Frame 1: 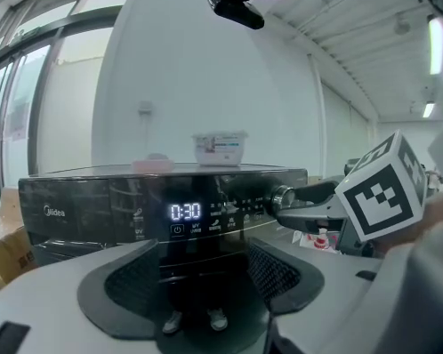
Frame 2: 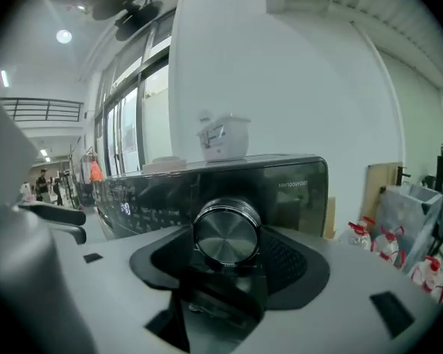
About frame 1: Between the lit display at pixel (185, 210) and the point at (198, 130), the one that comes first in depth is the lit display at pixel (185, 210).
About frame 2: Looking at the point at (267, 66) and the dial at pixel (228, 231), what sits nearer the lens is the dial at pixel (228, 231).
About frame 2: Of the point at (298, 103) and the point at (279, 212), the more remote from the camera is the point at (298, 103).
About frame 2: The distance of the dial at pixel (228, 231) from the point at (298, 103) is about 97.5 cm.
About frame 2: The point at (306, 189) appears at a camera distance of 9.0 cm.
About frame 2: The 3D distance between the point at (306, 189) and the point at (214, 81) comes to 110.1 cm.
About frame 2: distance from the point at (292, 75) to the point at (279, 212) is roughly 107.4 cm
